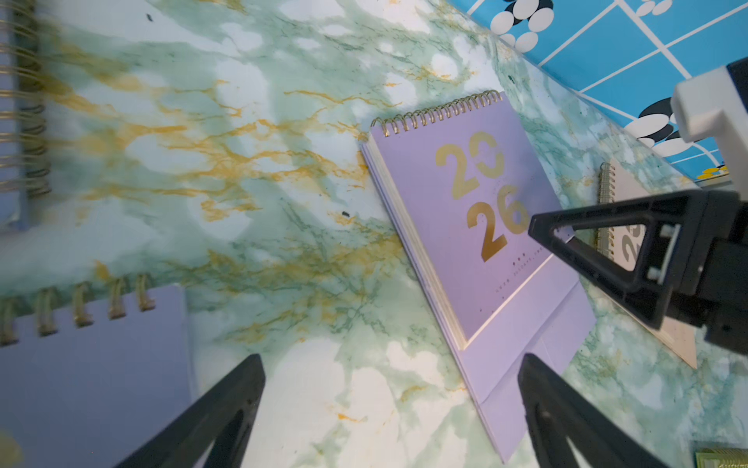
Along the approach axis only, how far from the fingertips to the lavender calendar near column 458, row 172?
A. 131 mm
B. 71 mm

A

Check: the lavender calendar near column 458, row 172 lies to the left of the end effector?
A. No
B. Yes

A

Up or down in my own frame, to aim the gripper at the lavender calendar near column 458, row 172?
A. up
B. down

A

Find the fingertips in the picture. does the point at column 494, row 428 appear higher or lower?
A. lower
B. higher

A

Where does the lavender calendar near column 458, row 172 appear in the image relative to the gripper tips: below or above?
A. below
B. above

B

